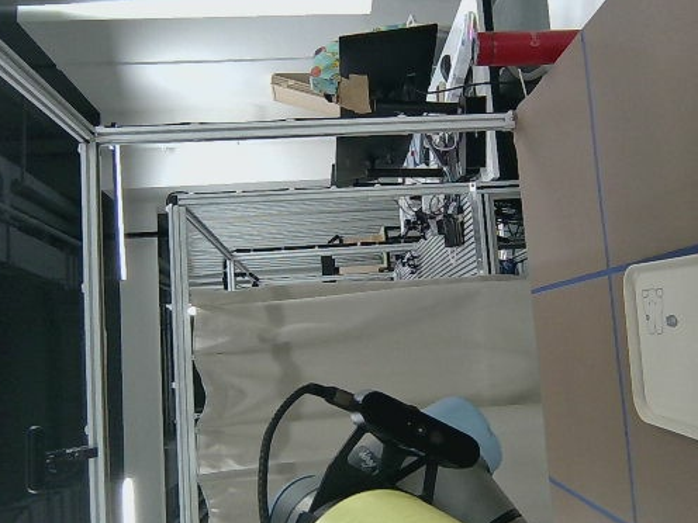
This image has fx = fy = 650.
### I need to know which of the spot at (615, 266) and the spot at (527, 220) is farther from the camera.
The spot at (527, 220).

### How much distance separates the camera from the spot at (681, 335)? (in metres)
0.80 meters.

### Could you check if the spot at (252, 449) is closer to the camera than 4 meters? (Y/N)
Y.

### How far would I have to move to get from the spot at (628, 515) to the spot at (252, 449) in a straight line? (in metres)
1.15 meters.

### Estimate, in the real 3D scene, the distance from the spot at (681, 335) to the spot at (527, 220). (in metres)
0.62 meters.

